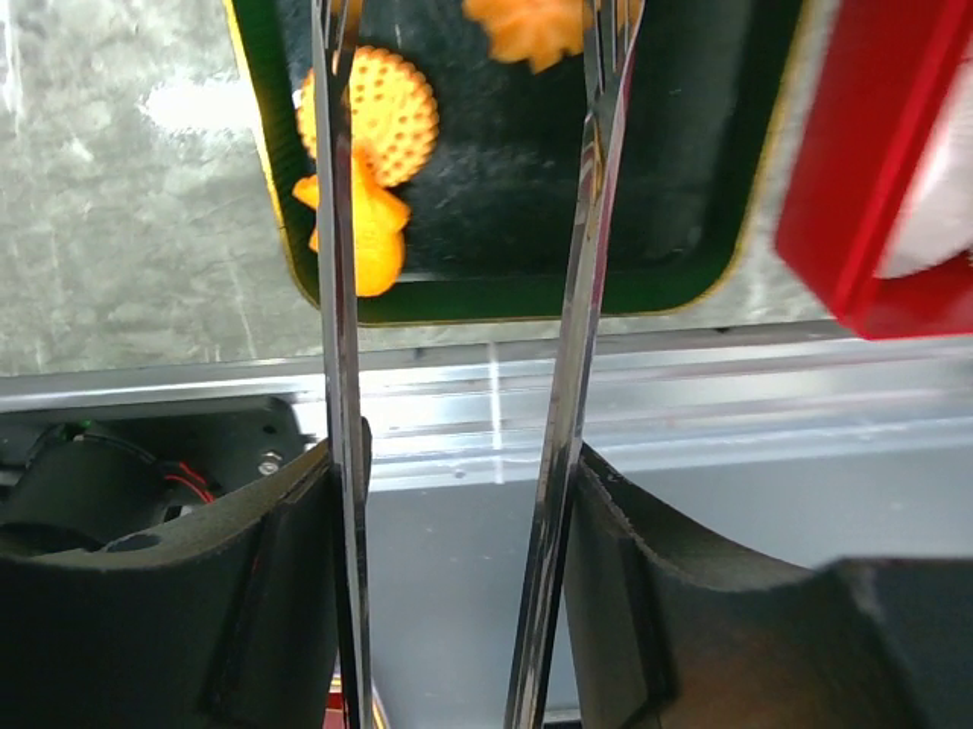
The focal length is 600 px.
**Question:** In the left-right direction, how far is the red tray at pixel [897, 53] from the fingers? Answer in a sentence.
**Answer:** I need to move sideways to line up with the red tray at pixel [897, 53], and the move is 132 millimeters to the right.

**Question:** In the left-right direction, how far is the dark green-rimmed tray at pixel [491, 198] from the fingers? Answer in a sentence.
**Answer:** I need to move sideways to line up with the dark green-rimmed tray at pixel [491, 198], and the move is 7 millimeters to the right.

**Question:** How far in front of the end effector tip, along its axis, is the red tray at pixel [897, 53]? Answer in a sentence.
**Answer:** The along-axis distance from the fingertips to the red tray at pixel [897, 53] works out to 111 millimeters.

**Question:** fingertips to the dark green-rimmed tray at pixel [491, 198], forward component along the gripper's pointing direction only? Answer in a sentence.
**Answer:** Moving straight along its axis, the tool tip reaches the level of the dark green-rimmed tray at pixel [491, 198] after 125 millimeters.

